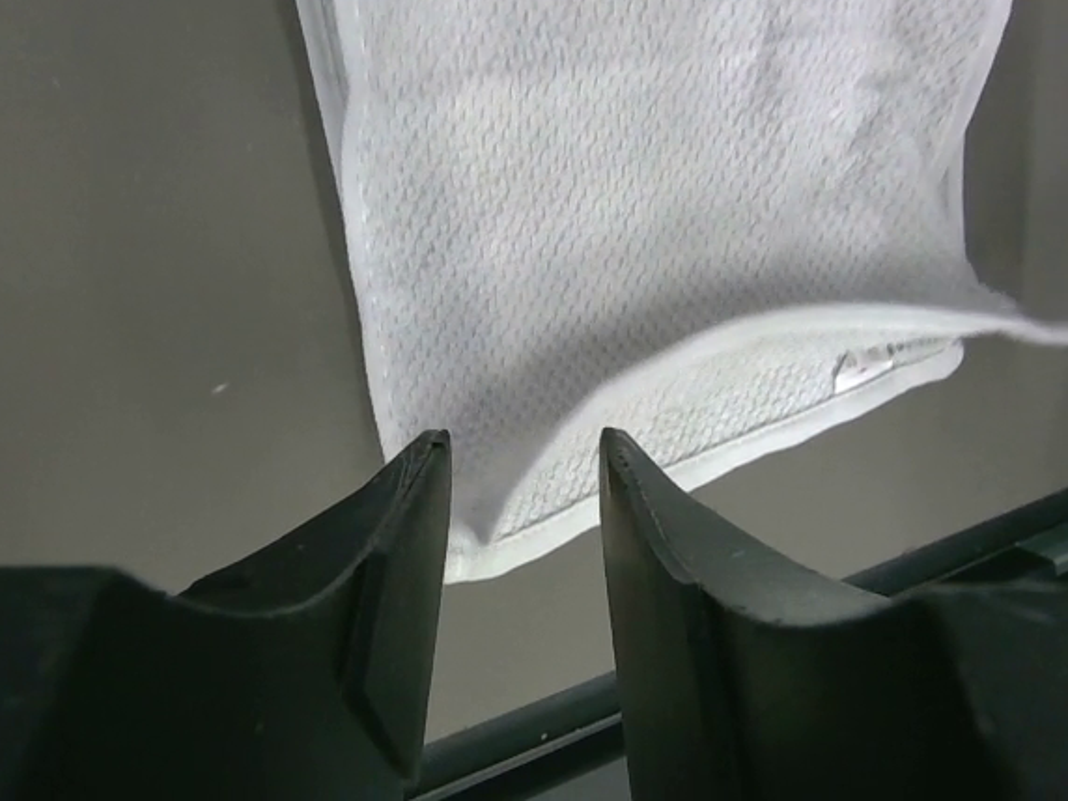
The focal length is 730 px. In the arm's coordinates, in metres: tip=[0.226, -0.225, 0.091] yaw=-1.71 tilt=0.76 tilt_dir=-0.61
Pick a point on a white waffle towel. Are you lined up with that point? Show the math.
White waffle towel: pixel (646, 142)
Where the gripper would land if it went straight down: (420, 368)
Offset right in the picture ≈ 0.072 m
Offset up in the picture ≈ 0.067 m
Picture right, in the arm's axes = (cos(yaw), sin(yaw)) = (cos(-1.71), sin(-1.71)) = (-0.139, -0.990)
Picture up, in the arm's axes = (-sin(yaw), cos(yaw)) = (0.990, -0.139)
Move = offset right × picture right + offset up × picture up = 0.072 × (-0.139, -0.990) + 0.067 × (0.990, -0.139) = (0.056, -0.081) m
Target = tip + move = (0.226, -0.225) + (0.056, -0.081) = (0.282, -0.306) m
Length of the move = √(0.056² + (-0.081)²) = 0.098 m
Lined up (within 0.02 m)? 0.098 ≥ 0.02, so no
